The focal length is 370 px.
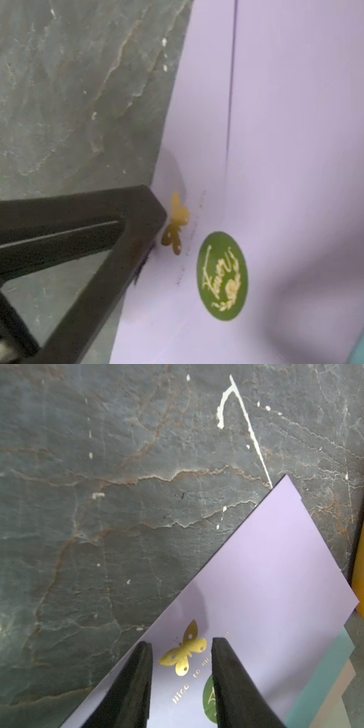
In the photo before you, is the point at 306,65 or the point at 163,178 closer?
the point at 306,65

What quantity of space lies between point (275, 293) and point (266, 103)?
60 millimetres

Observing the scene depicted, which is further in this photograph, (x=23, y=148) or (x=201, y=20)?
(x=23, y=148)

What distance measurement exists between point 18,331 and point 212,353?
0.233 feet

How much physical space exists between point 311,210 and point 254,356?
0.06 metres

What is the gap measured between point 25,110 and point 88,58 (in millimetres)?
83

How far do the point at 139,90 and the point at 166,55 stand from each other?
22 millimetres

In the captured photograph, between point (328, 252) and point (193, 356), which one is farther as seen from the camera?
point (193, 356)

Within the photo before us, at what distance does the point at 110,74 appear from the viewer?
0.19 m

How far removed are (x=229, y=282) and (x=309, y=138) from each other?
59 mm

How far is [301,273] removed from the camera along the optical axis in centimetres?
11.1

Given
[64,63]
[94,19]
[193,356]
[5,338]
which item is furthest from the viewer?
[64,63]

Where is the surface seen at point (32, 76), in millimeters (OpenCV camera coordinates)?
(-87, -59, 258)

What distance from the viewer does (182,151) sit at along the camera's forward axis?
154mm

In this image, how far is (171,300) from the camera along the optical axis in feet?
0.53

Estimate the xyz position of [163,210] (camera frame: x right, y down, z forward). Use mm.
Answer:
(-6, 11, 154)

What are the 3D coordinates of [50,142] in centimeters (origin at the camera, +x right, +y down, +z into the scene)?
(-7.4, -2.1, 24.4)

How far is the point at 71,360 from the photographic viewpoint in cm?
10.7

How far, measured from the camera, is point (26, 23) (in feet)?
0.85

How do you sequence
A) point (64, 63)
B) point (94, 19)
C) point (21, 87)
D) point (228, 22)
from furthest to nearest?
point (21, 87)
point (64, 63)
point (94, 19)
point (228, 22)

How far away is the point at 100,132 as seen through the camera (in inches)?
7.91

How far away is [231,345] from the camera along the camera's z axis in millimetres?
136

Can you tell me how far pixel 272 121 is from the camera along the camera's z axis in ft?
0.39
